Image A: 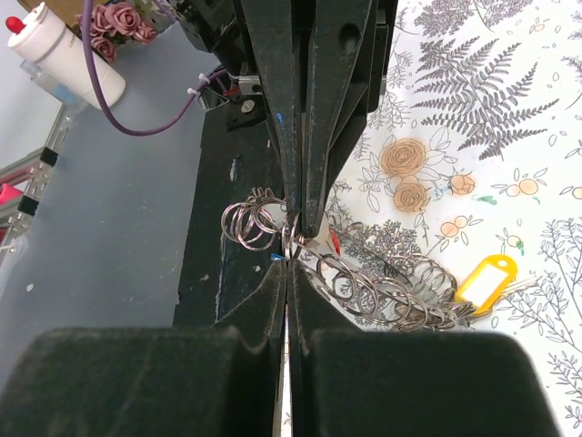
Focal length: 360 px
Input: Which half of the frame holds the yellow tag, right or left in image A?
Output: right
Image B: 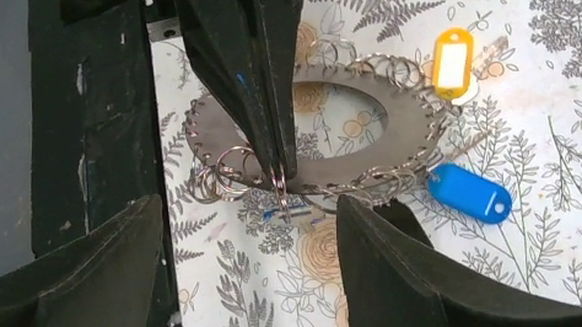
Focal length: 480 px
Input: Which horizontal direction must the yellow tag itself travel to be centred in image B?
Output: left
